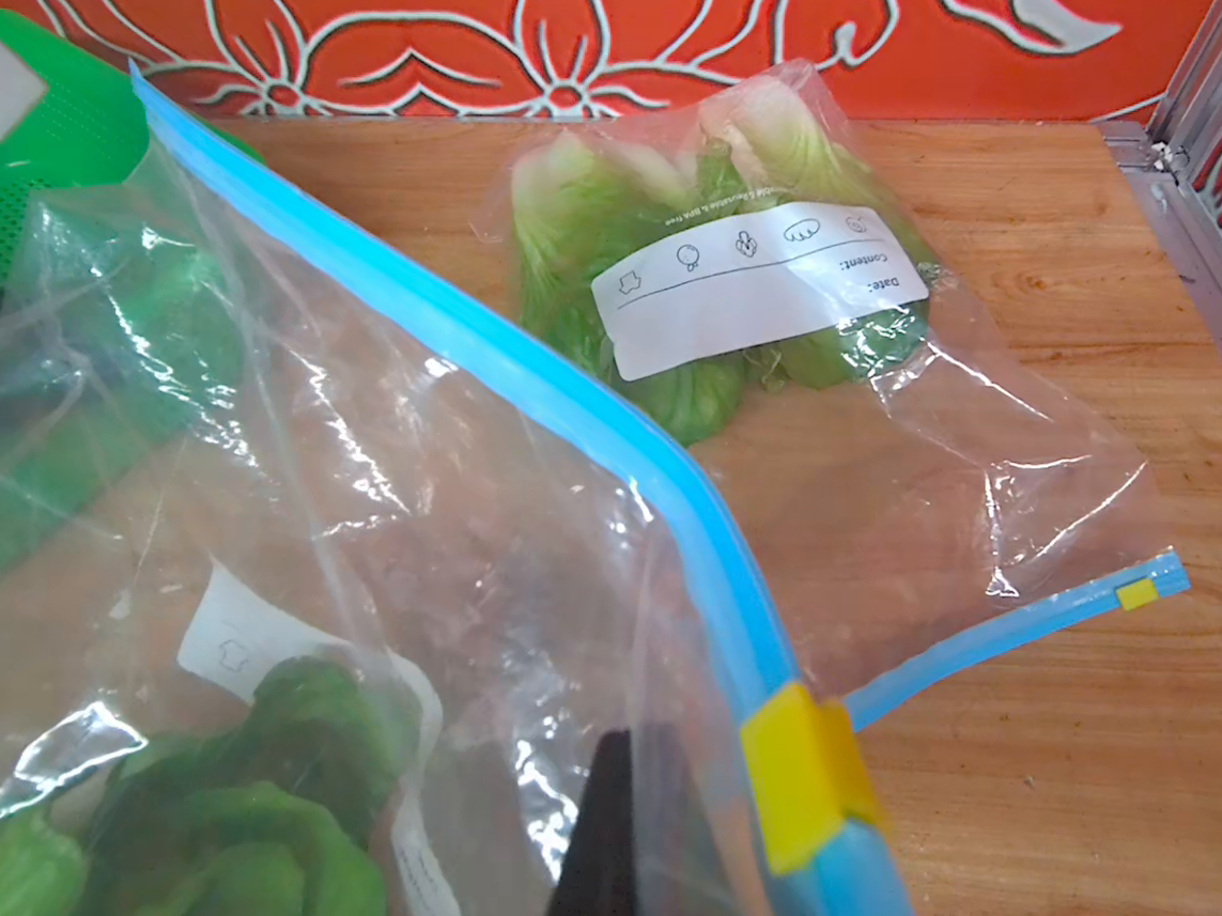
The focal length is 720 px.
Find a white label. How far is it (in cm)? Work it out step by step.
Pixel: (752, 279)
Edges: (603, 319), (896, 240)
Span in pixels = sqrt((896 - 603)**2 + (319 - 240)**2) = 303 px
True span ~ 13.6 cm
Depth = focal length * true span / span in pixels = 720 * 13.6 / 303 = 32.3 cm
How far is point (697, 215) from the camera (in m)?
0.329
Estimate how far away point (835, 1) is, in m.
0.525
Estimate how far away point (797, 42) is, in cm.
54.5
